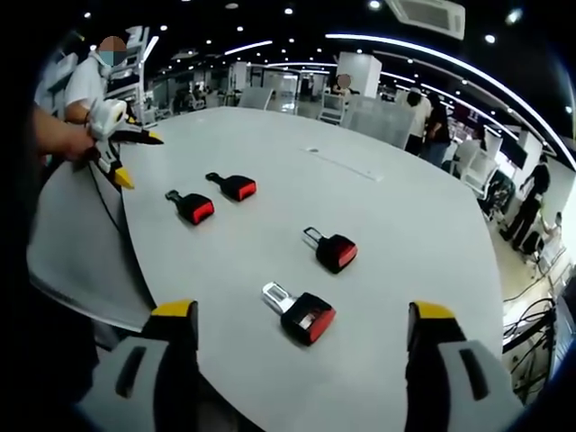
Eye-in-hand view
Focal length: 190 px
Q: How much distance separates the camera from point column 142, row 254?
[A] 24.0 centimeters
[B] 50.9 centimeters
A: [A]
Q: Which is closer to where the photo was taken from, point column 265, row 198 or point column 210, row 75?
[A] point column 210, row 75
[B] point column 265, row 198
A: [B]
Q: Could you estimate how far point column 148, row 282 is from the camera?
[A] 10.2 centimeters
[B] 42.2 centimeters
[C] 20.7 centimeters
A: [C]
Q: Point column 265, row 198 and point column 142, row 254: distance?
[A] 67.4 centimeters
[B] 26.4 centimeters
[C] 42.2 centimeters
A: [B]
